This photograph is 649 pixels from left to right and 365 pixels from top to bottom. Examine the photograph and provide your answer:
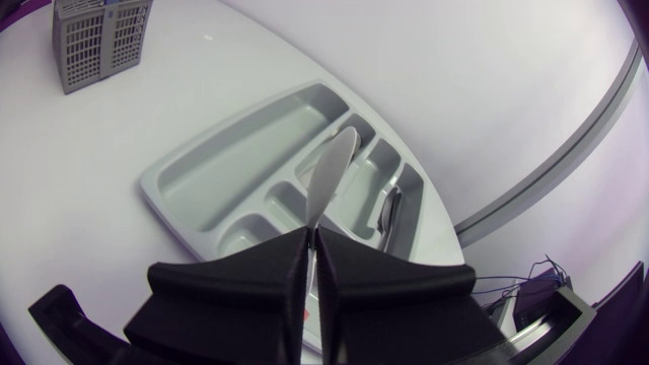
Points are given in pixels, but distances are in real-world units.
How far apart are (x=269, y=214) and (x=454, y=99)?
60.9 cm

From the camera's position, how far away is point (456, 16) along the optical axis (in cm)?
42.0

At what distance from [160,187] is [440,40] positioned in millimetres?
673

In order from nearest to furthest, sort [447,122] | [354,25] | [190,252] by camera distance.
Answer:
[190,252] < [354,25] < [447,122]

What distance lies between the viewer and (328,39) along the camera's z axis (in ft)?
1.958

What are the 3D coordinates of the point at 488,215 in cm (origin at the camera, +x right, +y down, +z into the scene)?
(43.1, 11.1, 44.9)

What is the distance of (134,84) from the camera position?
239 millimetres

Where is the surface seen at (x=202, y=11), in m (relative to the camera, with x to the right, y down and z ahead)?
(-0.320, -0.451, 0.480)

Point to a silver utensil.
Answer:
[330,176]

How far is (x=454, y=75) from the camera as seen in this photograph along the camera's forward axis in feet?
1.686

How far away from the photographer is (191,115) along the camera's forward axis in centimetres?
27.3

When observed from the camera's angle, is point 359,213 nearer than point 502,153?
Yes

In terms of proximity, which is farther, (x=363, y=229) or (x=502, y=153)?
(x=502, y=153)

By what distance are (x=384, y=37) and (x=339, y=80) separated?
0.187m

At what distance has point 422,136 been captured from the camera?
651 mm

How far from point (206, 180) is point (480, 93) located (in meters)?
0.687

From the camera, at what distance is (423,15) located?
18.06 inches

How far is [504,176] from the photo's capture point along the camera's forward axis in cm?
58.8
